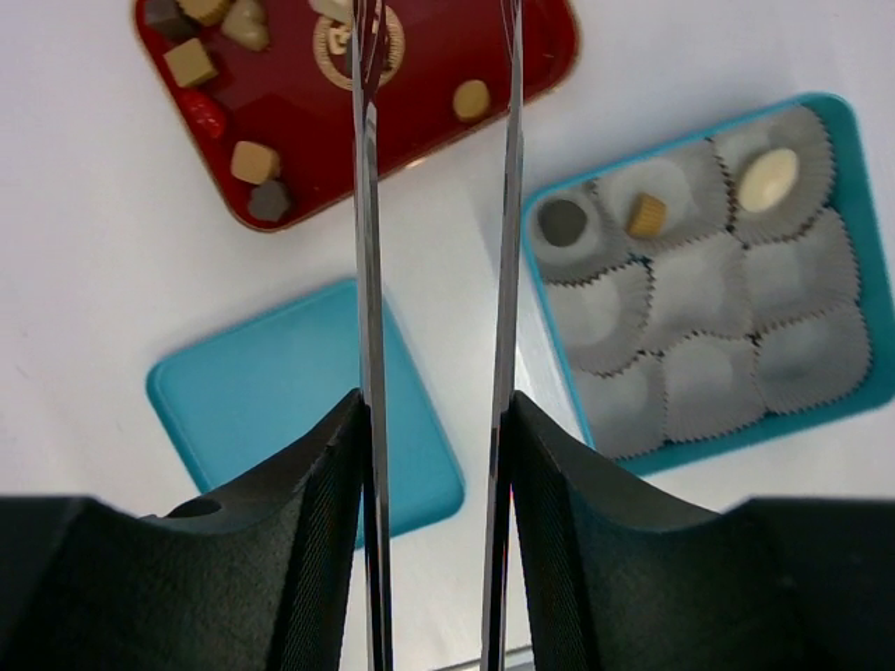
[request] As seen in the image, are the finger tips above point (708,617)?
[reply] Yes.
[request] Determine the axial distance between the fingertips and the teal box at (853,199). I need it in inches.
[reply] 6.8 in.
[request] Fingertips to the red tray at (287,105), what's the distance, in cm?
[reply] 27.8 cm.
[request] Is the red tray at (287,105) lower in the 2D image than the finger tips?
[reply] No.
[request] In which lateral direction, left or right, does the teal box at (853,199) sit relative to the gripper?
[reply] Right.
